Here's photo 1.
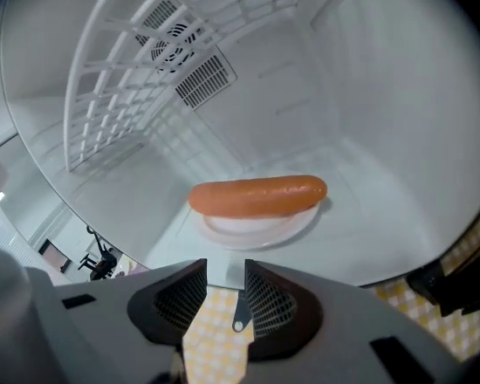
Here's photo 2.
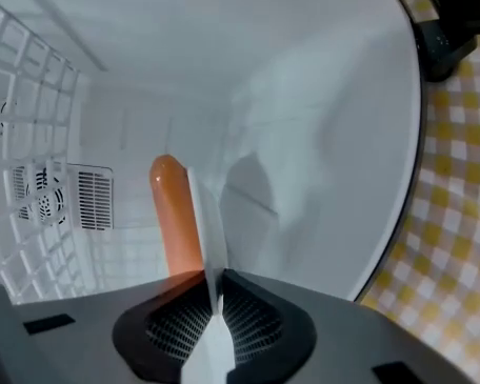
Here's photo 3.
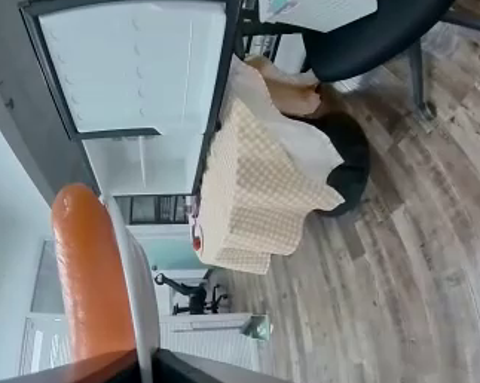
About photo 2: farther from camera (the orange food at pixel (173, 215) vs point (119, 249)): Point (119, 249)
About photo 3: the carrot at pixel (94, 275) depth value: 3.1 in
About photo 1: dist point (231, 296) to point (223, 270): 1.8 in
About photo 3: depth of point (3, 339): 37.7 in
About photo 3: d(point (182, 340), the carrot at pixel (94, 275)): 78.8 in
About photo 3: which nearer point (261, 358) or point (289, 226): Point (289, 226)
